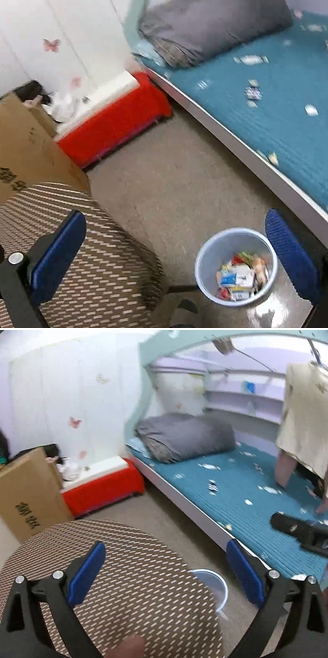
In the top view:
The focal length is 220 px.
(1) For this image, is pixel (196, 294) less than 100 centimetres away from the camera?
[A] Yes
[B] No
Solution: [A] Yes
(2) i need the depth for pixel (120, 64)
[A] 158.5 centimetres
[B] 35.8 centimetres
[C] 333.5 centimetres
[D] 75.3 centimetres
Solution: [A] 158.5 centimetres
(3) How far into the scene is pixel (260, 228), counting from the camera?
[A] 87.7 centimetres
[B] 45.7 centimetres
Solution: [A] 87.7 centimetres
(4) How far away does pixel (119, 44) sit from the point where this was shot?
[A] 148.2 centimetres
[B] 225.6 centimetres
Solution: [A] 148.2 centimetres
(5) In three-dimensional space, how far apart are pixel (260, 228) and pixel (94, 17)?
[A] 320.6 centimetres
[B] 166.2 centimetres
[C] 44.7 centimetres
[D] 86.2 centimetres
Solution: [B] 166.2 centimetres
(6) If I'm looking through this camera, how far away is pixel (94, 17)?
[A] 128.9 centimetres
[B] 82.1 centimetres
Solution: [A] 128.9 centimetres
